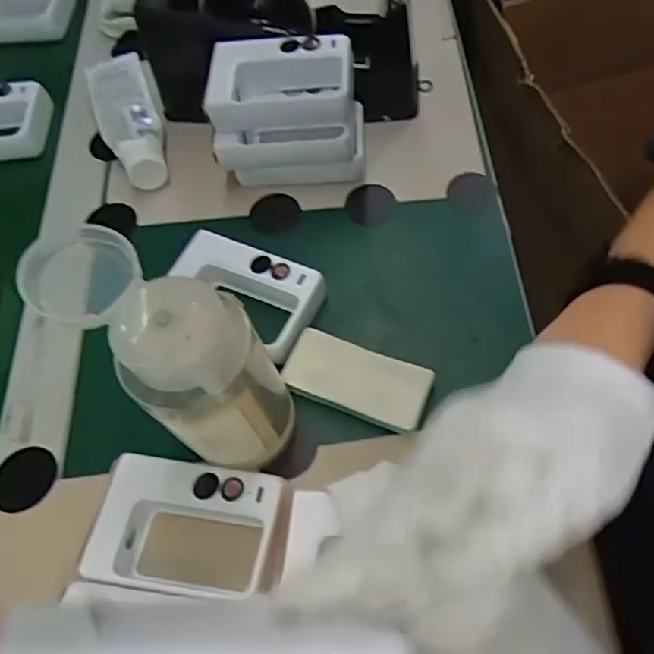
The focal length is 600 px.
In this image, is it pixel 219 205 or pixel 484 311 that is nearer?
pixel 484 311

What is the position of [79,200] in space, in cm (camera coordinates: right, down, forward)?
(-25.2, -13.2, 65.3)

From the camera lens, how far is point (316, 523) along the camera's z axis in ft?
1.046

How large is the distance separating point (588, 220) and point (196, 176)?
1.174 ft

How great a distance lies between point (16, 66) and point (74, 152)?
0.289ft

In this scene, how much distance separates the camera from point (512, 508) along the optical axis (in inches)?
6.66

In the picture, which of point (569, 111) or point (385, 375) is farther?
point (569, 111)

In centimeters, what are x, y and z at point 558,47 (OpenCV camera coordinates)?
(30.6, -37.1, 74.5)

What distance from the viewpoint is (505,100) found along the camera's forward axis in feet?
1.817

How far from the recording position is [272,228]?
443 millimetres

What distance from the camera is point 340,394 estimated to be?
364 millimetres

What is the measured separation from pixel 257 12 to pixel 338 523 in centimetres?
35.7

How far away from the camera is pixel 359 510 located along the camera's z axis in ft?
1.058

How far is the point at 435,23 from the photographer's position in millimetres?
513

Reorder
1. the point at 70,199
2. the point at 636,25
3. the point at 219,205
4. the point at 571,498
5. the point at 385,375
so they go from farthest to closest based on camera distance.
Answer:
the point at 636,25, the point at 70,199, the point at 219,205, the point at 385,375, the point at 571,498

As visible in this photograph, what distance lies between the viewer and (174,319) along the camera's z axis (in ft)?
0.847

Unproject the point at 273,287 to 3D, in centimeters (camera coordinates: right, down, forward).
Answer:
(-3.3, -2.6, 39.6)

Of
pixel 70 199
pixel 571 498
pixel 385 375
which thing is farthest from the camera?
pixel 70 199

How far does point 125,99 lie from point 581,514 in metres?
0.485

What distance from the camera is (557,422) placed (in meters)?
0.185

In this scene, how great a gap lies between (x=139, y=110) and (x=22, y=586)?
1.170ft

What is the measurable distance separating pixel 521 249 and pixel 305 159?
0.260 m

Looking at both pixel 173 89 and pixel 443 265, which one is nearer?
pixel 443 265
